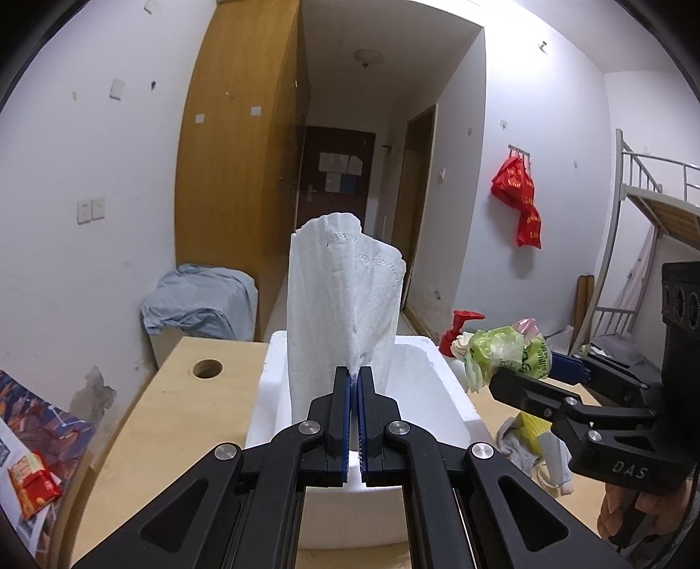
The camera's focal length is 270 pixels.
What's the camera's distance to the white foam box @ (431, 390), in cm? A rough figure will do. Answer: 24
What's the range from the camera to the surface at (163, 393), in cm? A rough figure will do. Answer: 35
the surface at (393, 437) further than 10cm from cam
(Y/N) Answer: N.
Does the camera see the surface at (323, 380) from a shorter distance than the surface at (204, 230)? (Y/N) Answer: Y.
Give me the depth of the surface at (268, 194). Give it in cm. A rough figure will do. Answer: 160
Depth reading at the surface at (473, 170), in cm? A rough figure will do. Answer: 145
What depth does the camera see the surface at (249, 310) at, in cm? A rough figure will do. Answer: 151
